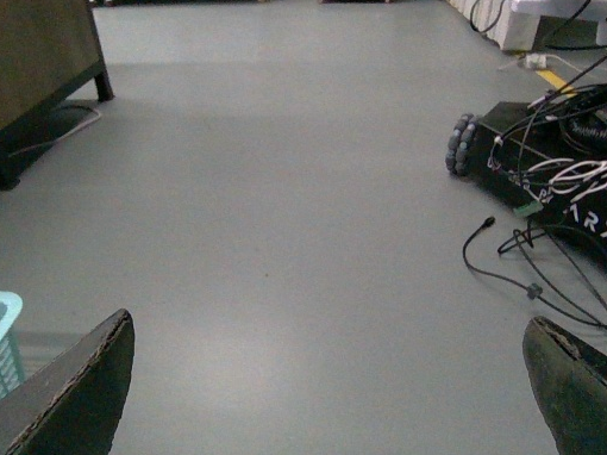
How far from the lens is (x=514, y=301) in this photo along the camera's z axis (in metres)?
0.83

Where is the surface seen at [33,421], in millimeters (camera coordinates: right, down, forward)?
(-39, 28, 66)

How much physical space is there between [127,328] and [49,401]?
0.083 feet

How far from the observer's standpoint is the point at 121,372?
0.299ft

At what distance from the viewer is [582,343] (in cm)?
8.8

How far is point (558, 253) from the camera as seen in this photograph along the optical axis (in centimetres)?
93.7

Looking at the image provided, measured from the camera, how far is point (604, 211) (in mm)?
830

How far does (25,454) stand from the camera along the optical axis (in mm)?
64

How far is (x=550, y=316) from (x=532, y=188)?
286mm

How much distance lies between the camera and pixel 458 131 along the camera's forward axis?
3.810ft

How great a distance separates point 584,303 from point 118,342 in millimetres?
895

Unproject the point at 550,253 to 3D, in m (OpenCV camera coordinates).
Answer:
(0.483, 0.050, 0.936)

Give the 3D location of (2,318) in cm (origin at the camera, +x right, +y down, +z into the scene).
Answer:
(-35.6, 10.8, 54.8)

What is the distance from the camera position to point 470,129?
111.8cm

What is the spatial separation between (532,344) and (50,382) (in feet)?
0.30

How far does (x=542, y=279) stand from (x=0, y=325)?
0.85 meters

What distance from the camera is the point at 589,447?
8.2 centimetres
